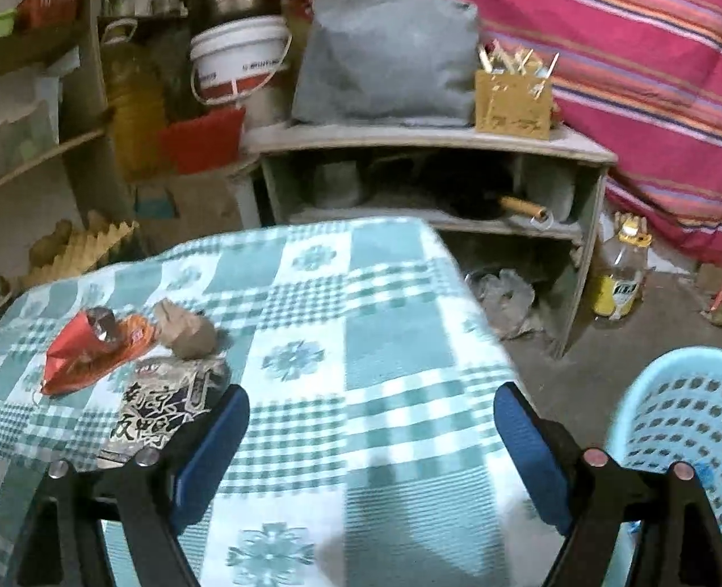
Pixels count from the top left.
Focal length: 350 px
Give the depth of the crumpled brown paper at column 187, row 334 relative to the camera.
A: 25.3 cm B: 14.6 cm
Answer:
A
From where this photo was taken, how far away is the spot at pixel column 425, row 272?
A: 52.8 cm B: 33.8 cm C: 13.9 cm D: 21.7 cm
Answer:
B
How far is it from the crumpled brown paper at column 187, row 334 over to the spot at pixel column 407, row 177?
A: 82.7 cm B: 25.0 cm C: 45.4 cm
Answer:
A
Work out which of the spot at pixel column 579, row 355 and the printed packet at column 164, row 403 is closer to the camera.
A: the spot at pixel column 579, row 355 B: the printed packet at column 164, row 403
Answer:
B
Which of the red wrapper at column 84, row 350 or the spot at pixel column 383, row 259 is the shorter distance from the camera?
A: the red wrapper at column 84, row 350 B: the spot at pixel column 383, row 259
Answer:
A
In this picture, how far from the camera is the green-and-white checked cloth at column 368, row 314?
A: 29.7 cm B: 14.6 cm
Answer:
A
